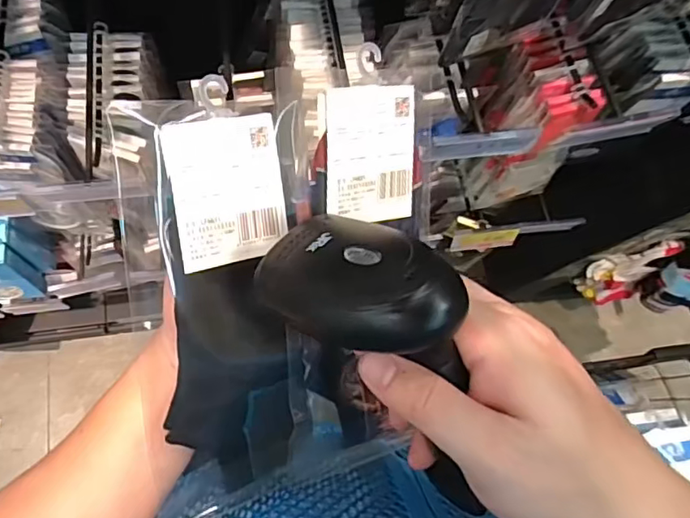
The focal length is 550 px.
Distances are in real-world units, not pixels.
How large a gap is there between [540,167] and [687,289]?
0.334 meters

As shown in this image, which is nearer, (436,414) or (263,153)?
(436,414)

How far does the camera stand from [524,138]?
1.814 ft

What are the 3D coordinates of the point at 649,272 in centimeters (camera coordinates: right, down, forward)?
(45.7, 1.5, 95.3)

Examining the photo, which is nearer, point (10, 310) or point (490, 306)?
point (490, 306)

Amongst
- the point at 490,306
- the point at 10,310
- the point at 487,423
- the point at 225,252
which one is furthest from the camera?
the point at 10,310

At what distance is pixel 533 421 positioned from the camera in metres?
0.234

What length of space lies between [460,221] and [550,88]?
0.285 metres

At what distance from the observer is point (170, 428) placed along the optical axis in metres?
0.310

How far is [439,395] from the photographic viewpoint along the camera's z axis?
0.238 metres

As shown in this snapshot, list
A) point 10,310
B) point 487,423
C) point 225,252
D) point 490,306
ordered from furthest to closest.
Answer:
point 10,310
point 225,252
point 490,306
point 487,423

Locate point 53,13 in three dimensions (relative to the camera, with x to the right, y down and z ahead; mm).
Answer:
(-357, -301, 610)

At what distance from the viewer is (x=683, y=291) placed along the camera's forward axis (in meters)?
0.911

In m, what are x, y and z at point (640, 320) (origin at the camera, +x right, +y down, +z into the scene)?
(0.643, 0.130, 1.382)

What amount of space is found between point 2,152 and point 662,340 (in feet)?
4.955

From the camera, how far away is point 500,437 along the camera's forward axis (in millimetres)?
231

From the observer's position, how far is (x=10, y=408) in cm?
118.6

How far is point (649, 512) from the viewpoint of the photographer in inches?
9.55

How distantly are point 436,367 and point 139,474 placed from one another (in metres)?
0.184

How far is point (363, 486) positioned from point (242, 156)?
0.213 m

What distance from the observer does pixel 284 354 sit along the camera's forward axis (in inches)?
12.93

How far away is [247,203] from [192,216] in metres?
0.033

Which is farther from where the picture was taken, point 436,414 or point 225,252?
point 225,252
